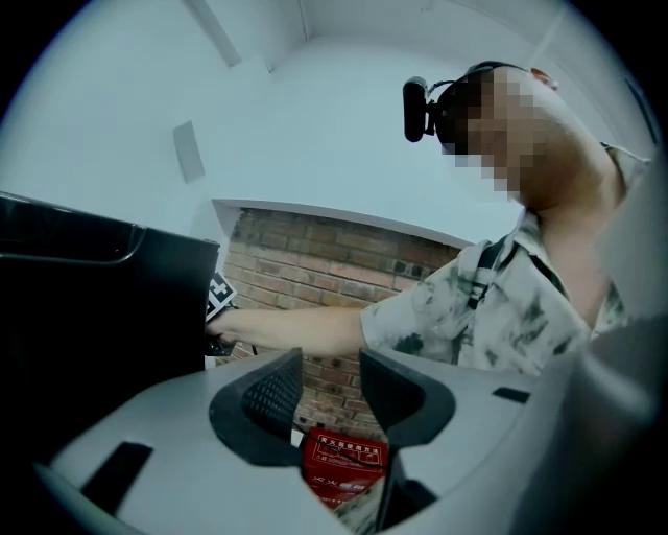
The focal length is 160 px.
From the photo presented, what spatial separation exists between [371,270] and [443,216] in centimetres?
29.7

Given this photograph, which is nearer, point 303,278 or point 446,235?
point 446,235

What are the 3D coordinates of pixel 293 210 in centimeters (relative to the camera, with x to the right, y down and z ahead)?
(-13.8, -20.5, 52.3)

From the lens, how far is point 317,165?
1.467ft

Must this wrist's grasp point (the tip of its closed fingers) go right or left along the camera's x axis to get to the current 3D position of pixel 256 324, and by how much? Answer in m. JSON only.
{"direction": "left", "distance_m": 0.147}

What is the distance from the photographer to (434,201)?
15.86 inches

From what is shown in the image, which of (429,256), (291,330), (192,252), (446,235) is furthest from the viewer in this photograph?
(429,256)

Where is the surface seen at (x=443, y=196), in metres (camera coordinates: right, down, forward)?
(0.334, -0.221, 0.400)

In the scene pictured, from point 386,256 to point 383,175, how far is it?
0.279 m

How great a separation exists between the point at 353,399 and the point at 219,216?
0.955 metres

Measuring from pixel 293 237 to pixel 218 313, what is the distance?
42.0 centimetres

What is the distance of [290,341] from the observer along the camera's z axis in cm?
25.4

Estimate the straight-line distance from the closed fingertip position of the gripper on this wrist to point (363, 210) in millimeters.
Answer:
394

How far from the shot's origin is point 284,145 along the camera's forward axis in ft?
1.525

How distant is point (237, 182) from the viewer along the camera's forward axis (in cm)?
48.1

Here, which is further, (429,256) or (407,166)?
(429,256)

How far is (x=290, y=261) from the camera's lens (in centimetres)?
60.6

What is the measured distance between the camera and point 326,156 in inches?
17.53

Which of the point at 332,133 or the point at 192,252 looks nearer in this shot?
the point at 192,252

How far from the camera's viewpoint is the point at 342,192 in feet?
1.428

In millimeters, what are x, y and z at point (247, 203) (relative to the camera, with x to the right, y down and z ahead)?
(-315, -243, 515)

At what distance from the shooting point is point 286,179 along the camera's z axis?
458 mm

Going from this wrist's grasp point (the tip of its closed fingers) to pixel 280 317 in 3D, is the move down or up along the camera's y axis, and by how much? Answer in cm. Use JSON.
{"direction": "down", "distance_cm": 3.3}

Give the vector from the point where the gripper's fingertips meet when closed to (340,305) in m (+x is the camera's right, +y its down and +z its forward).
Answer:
(0.020, 0.082, 0.465)

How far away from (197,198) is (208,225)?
0.385ft

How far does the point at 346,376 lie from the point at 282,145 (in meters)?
0.903

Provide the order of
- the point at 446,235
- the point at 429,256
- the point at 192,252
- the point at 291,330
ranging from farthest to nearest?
the point at 429,256
the point at 446,235
the point at 291,330
the point at 192,252
